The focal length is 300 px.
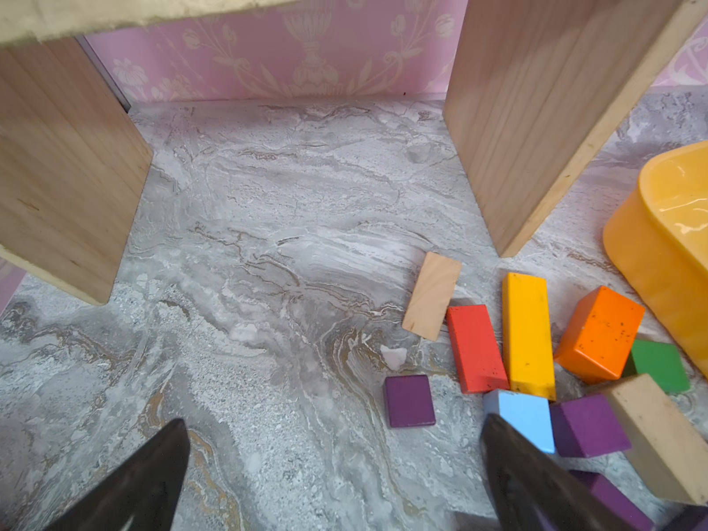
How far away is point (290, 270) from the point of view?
283 millimetres

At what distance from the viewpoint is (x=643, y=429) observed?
19.3 centimetres

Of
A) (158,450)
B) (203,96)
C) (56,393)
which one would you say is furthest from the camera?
(203,96)

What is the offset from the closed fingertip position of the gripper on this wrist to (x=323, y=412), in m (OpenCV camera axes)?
(-0.018, 0.055, 0.131)

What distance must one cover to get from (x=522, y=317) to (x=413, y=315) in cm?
8.2

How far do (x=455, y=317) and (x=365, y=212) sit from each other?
0.134m

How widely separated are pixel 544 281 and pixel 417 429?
151 millimetres

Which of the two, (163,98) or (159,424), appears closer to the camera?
(159,424)

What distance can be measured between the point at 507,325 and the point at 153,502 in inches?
9.39

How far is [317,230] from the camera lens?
0.304m

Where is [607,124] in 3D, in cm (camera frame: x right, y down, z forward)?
(13.5, -7.1, 16.7)

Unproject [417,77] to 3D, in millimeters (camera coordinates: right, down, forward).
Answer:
(86, -241, 409)

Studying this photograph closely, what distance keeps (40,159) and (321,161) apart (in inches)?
9.80

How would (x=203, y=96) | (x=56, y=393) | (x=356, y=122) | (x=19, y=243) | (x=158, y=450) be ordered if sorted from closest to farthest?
(x=158, y=450) < (x=19, y=243) < (x=56, y=393) < (x=356, y=122) < (x=203, y=96)

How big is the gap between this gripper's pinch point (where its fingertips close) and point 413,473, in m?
0.148

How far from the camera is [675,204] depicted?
29.5 centimetres

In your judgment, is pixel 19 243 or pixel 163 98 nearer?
pixel 19 243

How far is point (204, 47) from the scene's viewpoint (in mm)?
385

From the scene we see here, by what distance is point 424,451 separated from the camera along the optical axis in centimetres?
21.5

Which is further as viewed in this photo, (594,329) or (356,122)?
(356,122)

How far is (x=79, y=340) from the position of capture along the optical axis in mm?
257

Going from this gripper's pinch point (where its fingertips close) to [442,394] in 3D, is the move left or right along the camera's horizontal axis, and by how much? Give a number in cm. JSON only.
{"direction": "right", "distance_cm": 7.2}

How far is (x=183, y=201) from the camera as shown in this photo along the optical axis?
12.94 inches

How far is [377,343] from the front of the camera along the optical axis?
0.818ft

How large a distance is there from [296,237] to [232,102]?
0.249m

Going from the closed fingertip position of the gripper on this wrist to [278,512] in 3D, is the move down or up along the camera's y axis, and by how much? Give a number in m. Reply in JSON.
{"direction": "down", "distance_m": 0.106}

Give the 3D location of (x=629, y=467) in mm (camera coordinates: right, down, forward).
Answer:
(179, 124, 209)
